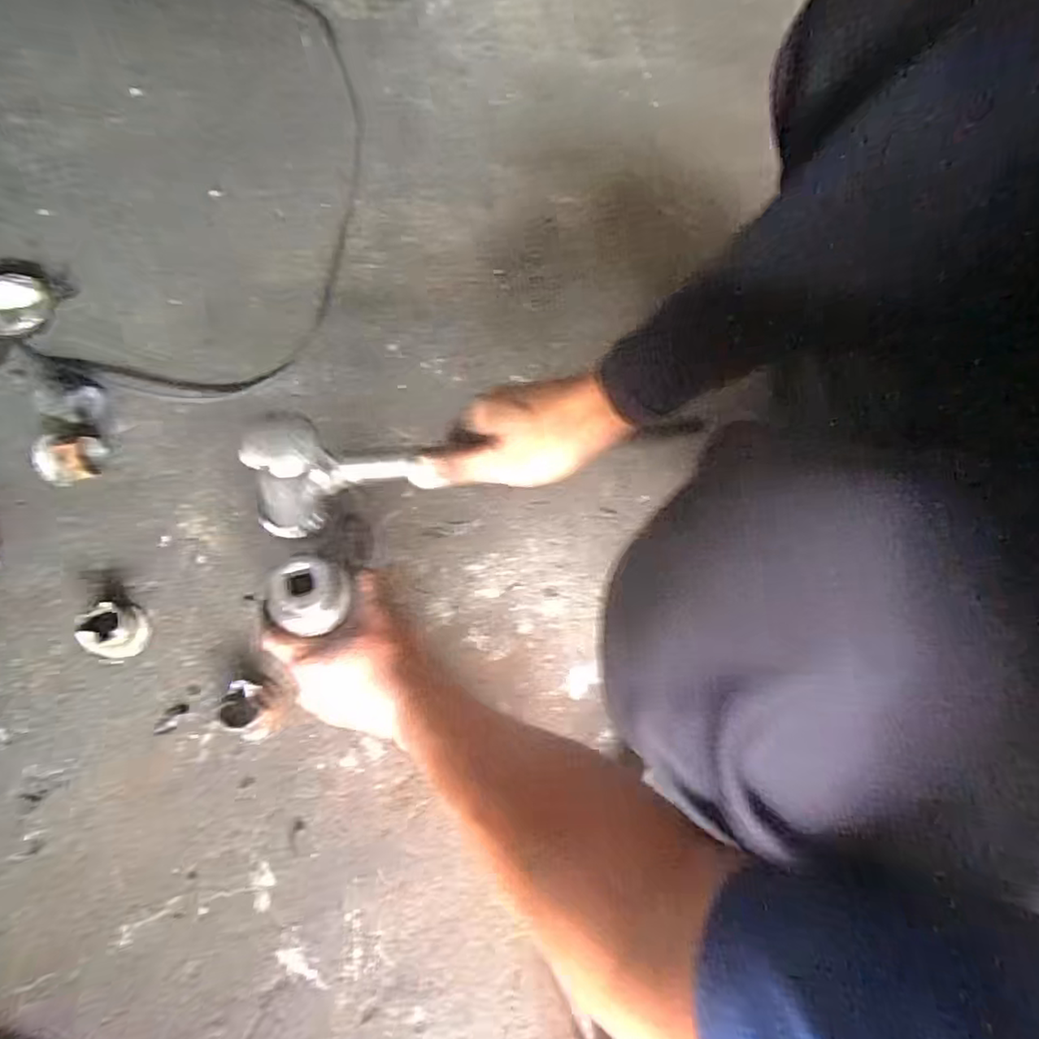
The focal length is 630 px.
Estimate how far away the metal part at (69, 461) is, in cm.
64.9
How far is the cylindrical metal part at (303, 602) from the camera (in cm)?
48.7
